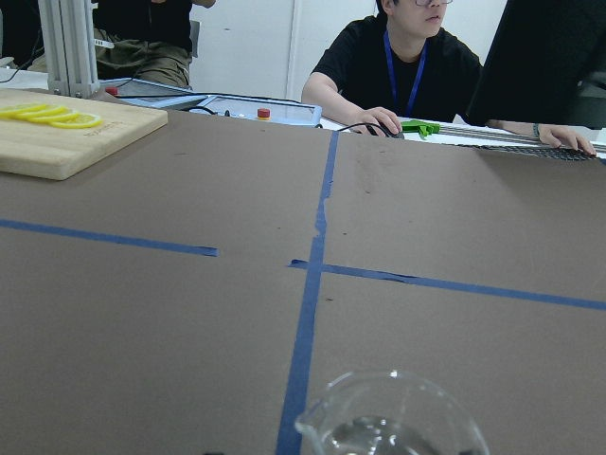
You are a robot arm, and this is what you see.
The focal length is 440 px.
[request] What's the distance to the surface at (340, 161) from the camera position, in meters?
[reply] 0.541
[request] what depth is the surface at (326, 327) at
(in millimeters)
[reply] 255
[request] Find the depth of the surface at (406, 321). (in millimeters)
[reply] 269
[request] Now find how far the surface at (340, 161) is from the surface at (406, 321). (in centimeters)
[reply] 30.6
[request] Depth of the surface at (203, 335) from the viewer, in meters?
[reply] 0.239
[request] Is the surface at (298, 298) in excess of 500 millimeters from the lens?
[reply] No.
